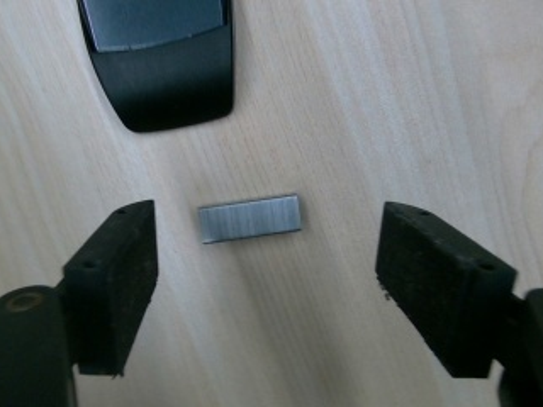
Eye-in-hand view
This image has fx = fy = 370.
Q1. What's the biggest dimension of the small grey metal block (centimeters)?
A1. 3.4

Q2. Quick check: width of the small grey metal block (centimeters)?
A2. 1.2

